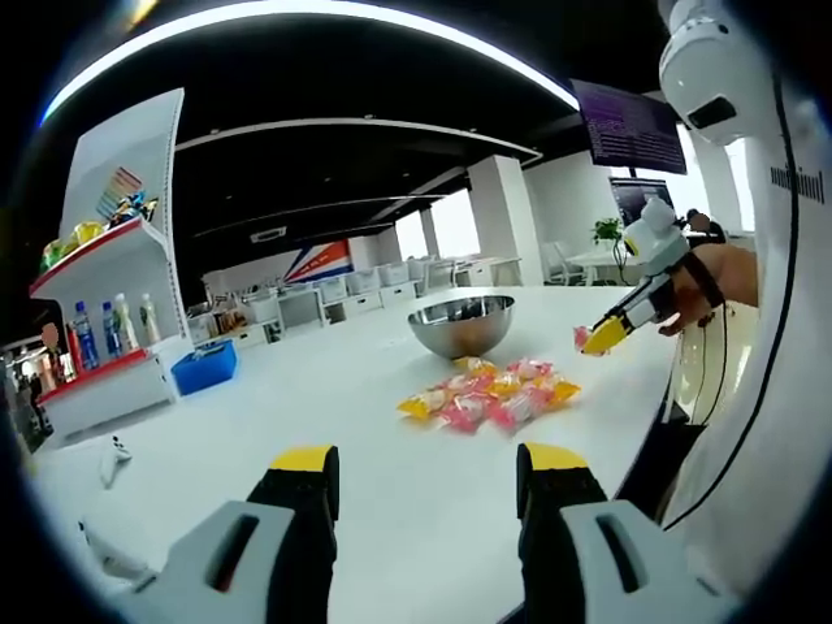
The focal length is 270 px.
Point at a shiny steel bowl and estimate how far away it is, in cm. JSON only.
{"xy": [469, 325], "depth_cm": 41.1}
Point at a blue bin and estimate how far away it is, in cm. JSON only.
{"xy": [209, 367], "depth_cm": 59.0}
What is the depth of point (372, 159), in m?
3.629
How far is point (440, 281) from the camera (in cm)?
311.4
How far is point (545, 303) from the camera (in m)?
0.773
